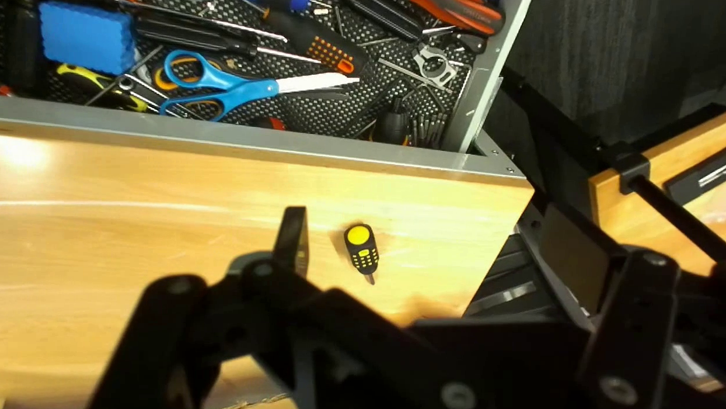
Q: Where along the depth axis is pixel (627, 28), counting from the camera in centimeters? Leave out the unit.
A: 144.2
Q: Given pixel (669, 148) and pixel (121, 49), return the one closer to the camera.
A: pixel (121, 49)
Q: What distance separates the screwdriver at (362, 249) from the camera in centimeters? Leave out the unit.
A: 41.6
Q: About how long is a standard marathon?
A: About 42 kilometres
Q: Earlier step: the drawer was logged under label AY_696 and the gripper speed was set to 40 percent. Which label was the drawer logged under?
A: The drawer was logged under label AY_696.
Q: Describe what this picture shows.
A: A black gripper is held over a light wooden surface with a small black and yellow object on it, next to an open drawer full of hand tools.
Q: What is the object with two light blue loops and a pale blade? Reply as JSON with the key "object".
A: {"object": "scissors"}
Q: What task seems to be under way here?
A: The gripper seems to be picking up or putting down a small tool beside an open drawer.
